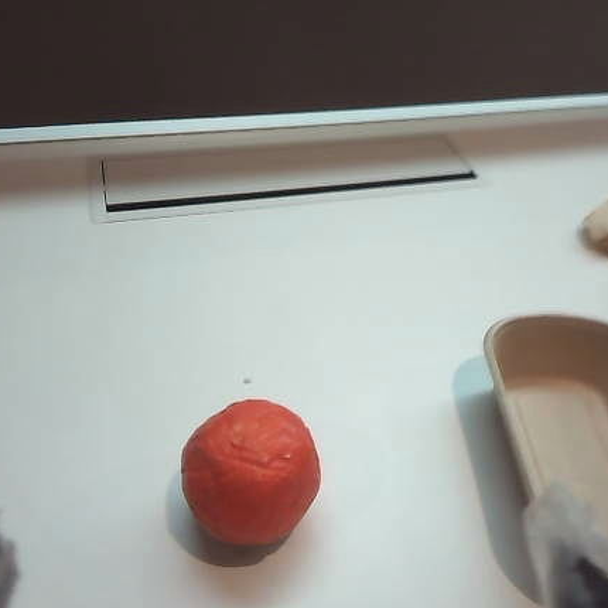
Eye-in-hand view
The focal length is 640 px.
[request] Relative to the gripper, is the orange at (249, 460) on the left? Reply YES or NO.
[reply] YES
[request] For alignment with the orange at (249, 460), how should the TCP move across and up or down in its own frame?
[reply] left by 3.4 centimeters; down by 13.8 centimeters
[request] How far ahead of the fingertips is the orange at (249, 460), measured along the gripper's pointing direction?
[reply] 17.2 centimeters
